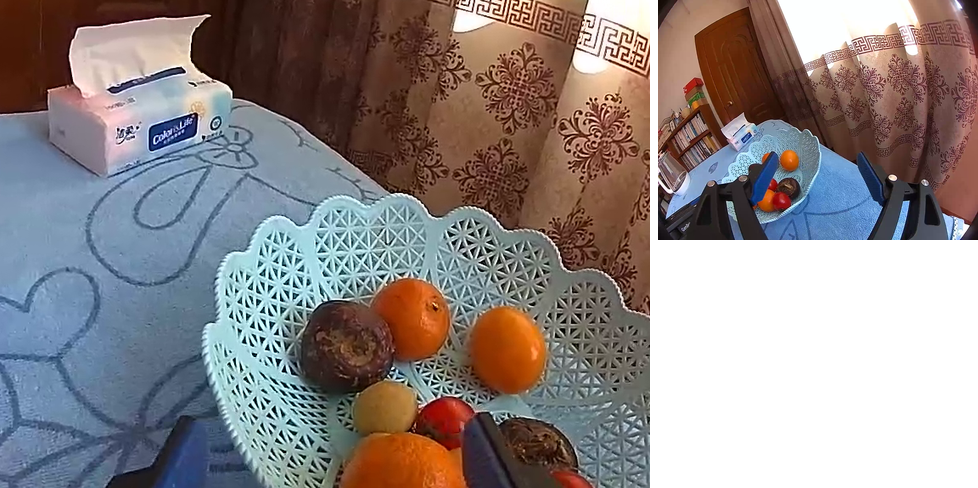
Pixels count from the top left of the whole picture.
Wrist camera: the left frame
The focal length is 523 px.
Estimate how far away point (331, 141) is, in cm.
106.2
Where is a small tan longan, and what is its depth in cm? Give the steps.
Position in the image: (382, 409)
Opposite edges: (352, 411), (417, 404)
Span in the image = sqrt((417 - 352)**2 + (411 - 404)**2) = 65 px
Actual span ~ 2.6 cm
Distance = focal length * actual span / span in the image = 523 * 2.6 / 65 = 20.9 cm
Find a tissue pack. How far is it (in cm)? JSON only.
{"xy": [137, 128], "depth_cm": 34.1}
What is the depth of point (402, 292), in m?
0.242
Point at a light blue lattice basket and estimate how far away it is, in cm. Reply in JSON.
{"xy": [612, 375], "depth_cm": 23.6}
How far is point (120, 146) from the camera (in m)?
0.335
